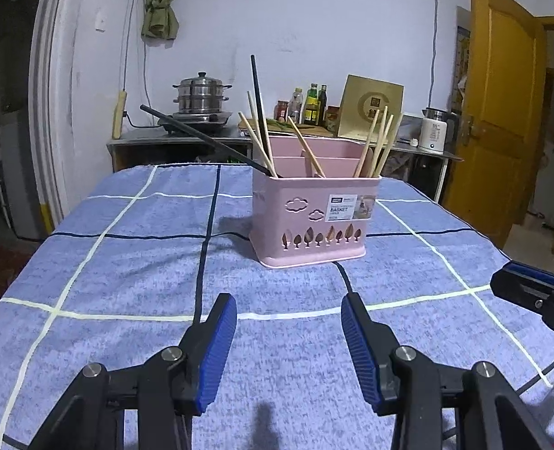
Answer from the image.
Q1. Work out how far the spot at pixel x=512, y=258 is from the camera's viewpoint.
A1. Looks like 174.3 cm.

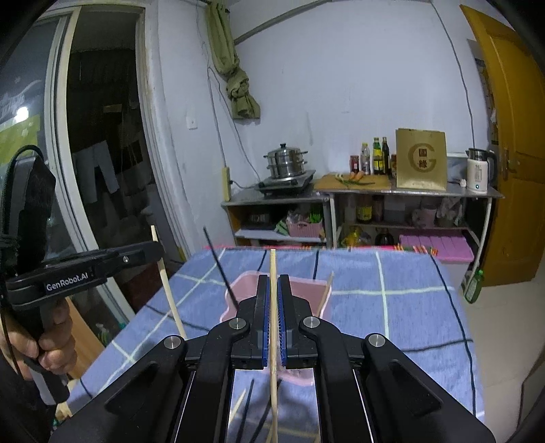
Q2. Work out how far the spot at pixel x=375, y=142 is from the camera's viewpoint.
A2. Looks like 122.3 cm.

